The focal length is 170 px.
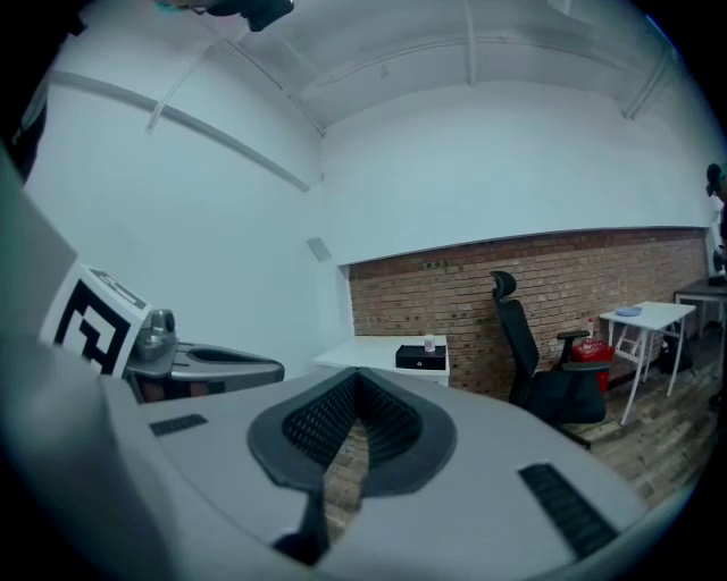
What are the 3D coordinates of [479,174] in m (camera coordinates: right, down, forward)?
(0.875, -0.821, 1.016)

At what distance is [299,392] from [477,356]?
4.902 ft

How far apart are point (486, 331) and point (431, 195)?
3.669ft

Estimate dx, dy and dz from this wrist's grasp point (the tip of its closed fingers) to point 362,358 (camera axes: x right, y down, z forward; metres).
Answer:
(0.004, 0.402, 0.889)

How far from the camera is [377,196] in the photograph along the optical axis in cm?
134.4

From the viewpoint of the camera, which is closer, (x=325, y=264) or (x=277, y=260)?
(x=277, y=260)

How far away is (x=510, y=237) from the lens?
98.8cm

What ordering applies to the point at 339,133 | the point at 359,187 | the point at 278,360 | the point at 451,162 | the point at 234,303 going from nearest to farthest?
the point at 234,303 → the point at 278,360 → the point at 451,162 → the point at 359,187 → the point at 339,133

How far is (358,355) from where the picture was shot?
104.7 cm

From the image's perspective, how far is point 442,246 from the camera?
3.824ft

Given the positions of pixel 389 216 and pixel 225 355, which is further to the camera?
pixel 389 216

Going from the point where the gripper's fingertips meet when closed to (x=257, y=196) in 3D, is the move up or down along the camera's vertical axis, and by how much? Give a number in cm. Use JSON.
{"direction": "up", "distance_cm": 63.1}

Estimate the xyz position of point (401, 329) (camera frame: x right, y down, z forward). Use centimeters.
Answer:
(32.0, 38.9, 139.5)

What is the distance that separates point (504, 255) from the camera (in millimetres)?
1074

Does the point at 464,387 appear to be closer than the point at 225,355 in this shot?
No

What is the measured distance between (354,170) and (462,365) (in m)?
1.927

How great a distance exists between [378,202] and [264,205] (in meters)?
0.877

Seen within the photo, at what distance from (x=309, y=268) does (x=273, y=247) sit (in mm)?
364

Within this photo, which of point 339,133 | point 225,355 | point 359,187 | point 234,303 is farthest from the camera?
point 339,133

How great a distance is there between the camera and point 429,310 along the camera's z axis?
4.281ft

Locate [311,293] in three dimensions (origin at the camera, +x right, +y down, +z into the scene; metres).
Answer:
(-0.419, 0.081, 1.362)

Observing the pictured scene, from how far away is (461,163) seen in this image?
106.7 centimetres

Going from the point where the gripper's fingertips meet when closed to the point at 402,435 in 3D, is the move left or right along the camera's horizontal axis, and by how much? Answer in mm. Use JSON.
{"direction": "right", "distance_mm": 24}

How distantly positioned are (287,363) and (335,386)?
46.92 inches

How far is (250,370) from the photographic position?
12.1 centimetres

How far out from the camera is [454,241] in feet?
3.643

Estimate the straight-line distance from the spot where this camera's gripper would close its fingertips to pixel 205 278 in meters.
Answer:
0.957
